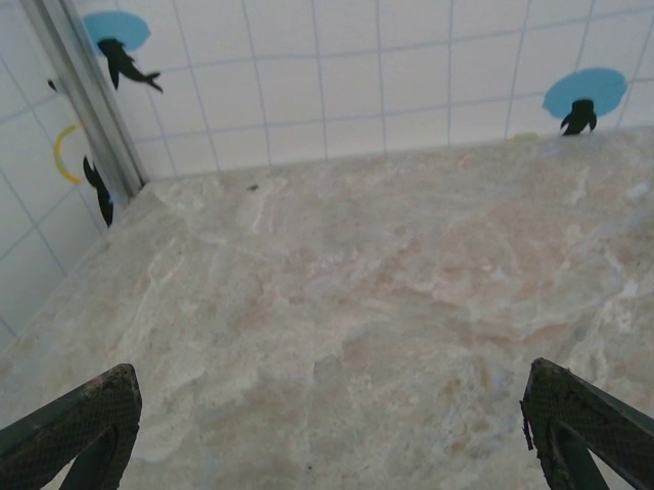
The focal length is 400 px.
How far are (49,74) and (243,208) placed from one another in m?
0.261

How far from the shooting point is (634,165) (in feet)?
1.237

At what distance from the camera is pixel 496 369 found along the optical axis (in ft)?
0.740

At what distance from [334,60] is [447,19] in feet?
0.417

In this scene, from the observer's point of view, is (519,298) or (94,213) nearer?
(519,298)

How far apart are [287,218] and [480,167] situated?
207mm

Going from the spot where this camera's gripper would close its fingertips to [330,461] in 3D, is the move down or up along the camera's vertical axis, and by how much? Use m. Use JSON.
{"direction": "down", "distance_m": 0.074}

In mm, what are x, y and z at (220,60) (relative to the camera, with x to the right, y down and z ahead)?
(-121, -214, 457)

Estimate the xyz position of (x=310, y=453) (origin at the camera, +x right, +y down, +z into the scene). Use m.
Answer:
(-0.008, 0.105, 0.202)

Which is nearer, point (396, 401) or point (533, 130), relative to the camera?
point (396, 401)

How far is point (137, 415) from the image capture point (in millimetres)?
95

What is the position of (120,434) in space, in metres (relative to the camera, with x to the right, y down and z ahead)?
(-0.045, 0.041, 0.087)

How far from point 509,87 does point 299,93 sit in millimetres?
245

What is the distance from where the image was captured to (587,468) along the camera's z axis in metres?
0.079

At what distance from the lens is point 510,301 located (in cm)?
26.4

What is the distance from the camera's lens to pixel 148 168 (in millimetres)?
540

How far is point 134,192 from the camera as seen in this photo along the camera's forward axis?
52.8 cm

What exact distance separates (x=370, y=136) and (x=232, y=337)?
1.081 feet

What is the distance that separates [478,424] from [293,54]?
0.411m

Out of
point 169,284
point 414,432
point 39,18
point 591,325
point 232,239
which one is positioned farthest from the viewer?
point 39,18

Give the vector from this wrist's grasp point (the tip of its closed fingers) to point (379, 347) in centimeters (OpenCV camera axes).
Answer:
(3.2, 3.0, 15.4)

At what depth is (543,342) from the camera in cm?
23.5

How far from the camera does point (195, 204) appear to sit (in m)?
0.435

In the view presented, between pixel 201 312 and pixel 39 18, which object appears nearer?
pixel 201 312

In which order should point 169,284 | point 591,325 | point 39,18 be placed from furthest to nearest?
1. point 39,18
2. point 169,284
3. point 591,325

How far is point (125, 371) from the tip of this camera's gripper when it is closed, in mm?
47

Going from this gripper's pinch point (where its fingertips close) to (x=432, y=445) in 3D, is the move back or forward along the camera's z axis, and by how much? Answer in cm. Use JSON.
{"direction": "forward", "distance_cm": 10.1}
